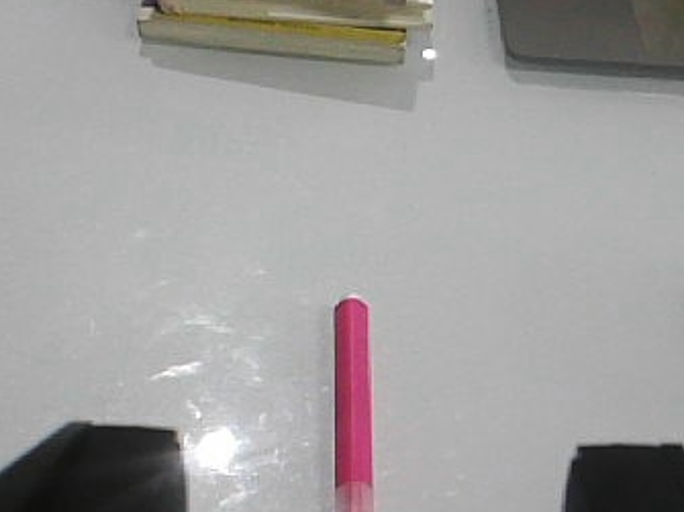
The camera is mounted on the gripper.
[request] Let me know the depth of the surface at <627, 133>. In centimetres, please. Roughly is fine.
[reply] 56 centimetres
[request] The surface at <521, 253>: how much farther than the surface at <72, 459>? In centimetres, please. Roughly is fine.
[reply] 39 centimetres
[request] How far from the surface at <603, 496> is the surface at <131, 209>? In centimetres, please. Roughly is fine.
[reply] 42 centimetres
